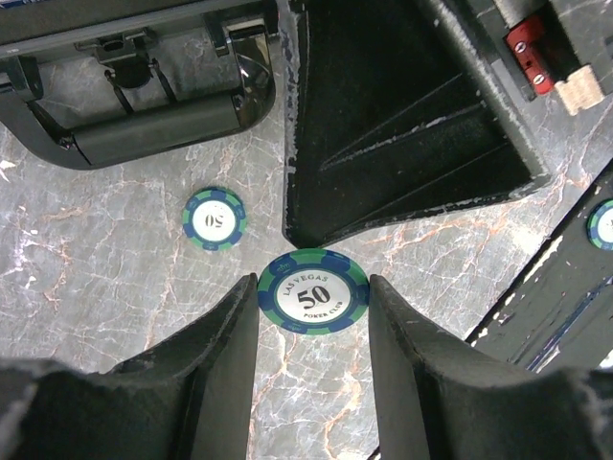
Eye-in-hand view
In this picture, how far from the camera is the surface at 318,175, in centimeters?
11.7 centimeters
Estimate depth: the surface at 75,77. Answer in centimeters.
24.2 centimeters
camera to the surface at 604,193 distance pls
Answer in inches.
11.9 inches
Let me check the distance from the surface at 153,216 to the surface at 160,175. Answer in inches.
1.0 inches
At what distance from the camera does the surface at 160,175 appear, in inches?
10.3 inches
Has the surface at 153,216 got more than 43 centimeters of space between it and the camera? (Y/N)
N
